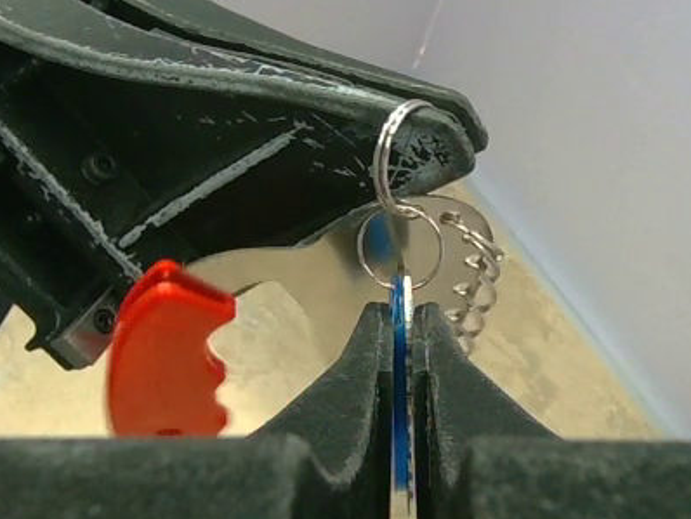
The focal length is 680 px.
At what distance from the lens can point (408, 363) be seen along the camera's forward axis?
0.352ft

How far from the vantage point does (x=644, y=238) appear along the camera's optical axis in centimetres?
68.9

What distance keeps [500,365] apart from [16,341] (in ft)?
1.461

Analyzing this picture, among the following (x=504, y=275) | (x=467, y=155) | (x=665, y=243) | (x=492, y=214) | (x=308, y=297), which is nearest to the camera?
(x=467, y=155)

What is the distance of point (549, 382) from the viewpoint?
696 millimetres

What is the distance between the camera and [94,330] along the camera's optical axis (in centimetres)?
15.7

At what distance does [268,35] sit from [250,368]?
501 millimetres

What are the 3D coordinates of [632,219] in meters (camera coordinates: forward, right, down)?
(0.697, 0.305, -0.042)

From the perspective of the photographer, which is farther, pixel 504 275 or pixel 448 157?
pixel 504 275

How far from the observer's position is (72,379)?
578 millimetres

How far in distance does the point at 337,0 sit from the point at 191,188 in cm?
70.3

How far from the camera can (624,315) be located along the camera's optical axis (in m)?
0.733

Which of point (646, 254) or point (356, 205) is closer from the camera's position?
point (356, 205)

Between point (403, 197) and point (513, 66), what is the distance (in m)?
0.710

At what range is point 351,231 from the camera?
0.481 feet

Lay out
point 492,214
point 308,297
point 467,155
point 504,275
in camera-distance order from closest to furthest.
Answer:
point 467,155 < point 308,297 < point 504,275 < point 492,214

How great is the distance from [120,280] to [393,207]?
0.209ft

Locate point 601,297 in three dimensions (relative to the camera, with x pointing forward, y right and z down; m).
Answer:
(0.754, 0.292, 0.044)

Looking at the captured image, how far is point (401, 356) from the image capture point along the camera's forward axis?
4.33 inches

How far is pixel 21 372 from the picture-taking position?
22.48 inches

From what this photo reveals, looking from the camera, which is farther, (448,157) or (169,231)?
(169,231)

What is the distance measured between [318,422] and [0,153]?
0.328ft

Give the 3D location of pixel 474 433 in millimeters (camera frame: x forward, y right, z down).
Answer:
(79, 15, 20)
